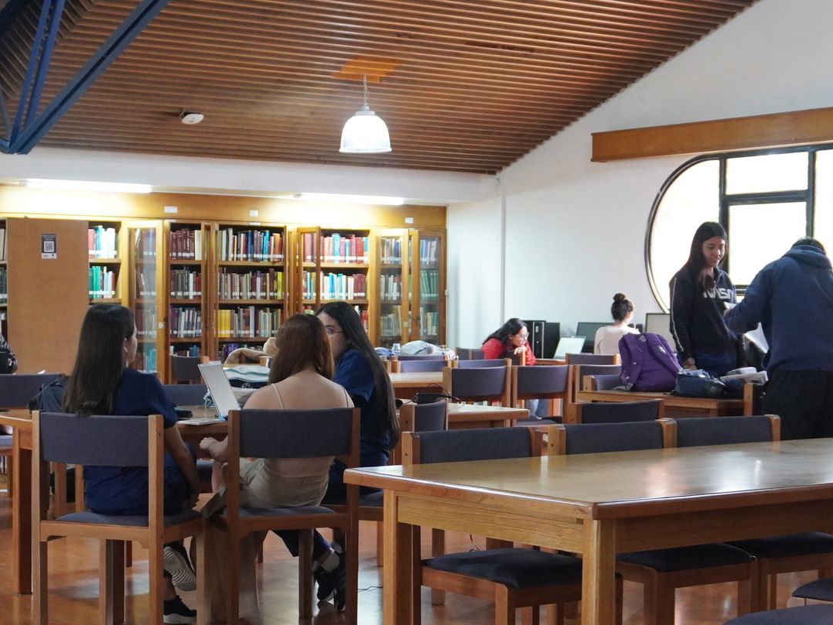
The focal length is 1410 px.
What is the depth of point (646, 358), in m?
6.641
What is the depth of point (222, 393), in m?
4.965
